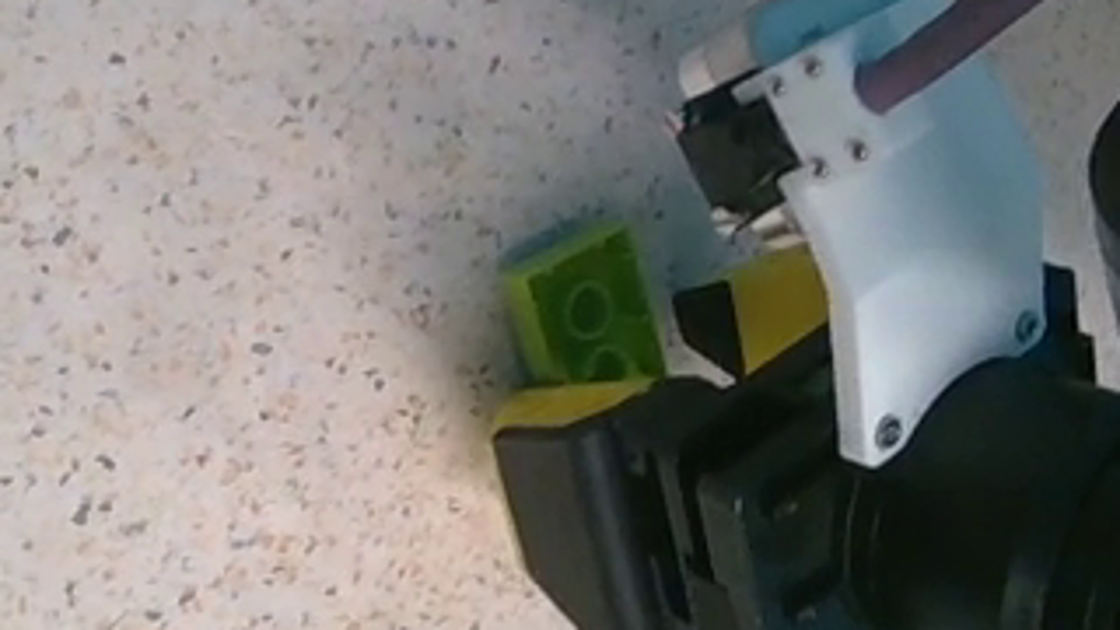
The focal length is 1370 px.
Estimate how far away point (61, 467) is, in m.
0.260
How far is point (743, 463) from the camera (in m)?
0.231
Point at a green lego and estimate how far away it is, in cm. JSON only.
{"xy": [579, 299], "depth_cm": 31.1}
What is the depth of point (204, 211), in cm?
27.1
